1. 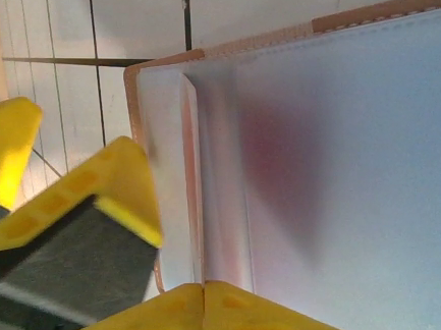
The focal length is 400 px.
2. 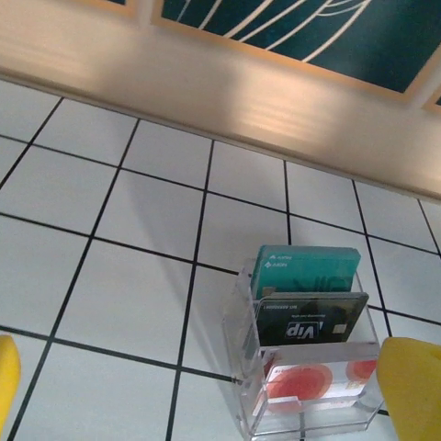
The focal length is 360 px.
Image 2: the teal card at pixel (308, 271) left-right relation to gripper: right
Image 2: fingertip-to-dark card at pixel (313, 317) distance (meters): 0.207
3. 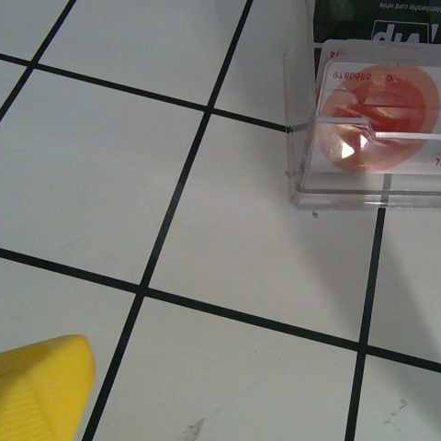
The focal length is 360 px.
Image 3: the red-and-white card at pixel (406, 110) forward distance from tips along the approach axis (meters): 0.090
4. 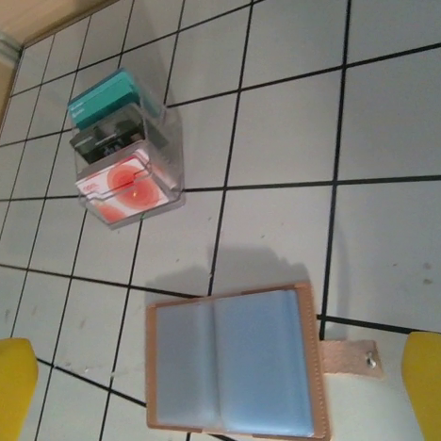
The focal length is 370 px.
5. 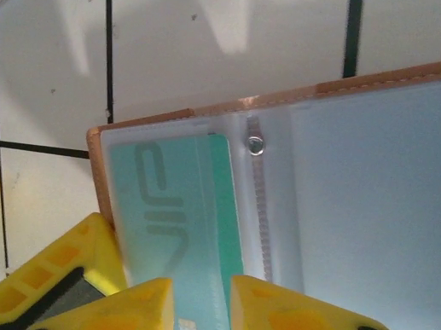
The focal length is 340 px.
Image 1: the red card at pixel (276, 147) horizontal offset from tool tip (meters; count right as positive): 0.018
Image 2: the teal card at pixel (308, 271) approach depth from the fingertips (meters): 0.169
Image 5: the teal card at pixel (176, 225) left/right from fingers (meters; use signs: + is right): -0.008
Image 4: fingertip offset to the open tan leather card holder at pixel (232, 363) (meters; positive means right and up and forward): 0.016, -0.152, 0.136
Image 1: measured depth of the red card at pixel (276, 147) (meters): 0.098
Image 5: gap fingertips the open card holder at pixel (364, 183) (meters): 0.057
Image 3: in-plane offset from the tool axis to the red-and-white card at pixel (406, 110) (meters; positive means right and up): 0.058, 0.047
